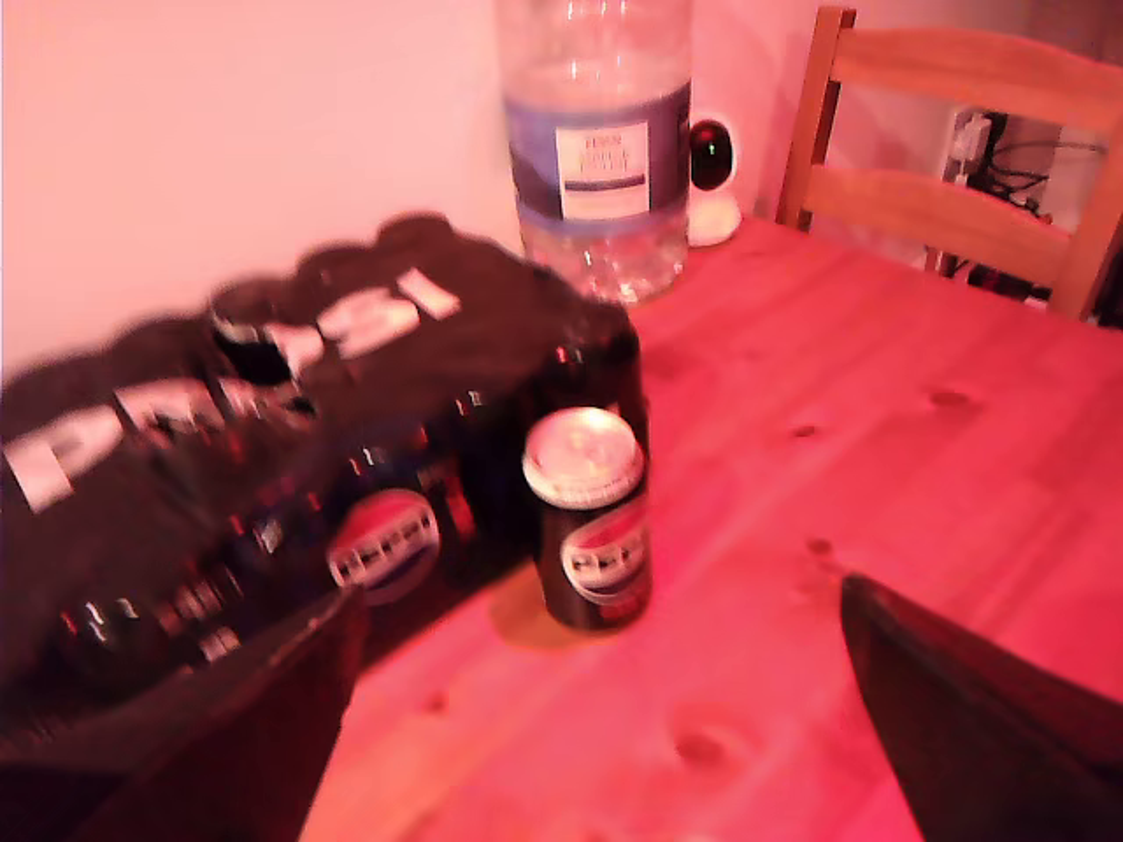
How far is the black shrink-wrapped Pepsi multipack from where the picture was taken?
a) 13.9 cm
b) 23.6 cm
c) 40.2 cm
c)
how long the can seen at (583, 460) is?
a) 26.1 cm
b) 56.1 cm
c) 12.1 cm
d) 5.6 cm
c)
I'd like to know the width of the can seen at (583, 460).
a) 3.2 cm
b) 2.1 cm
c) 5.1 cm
c)
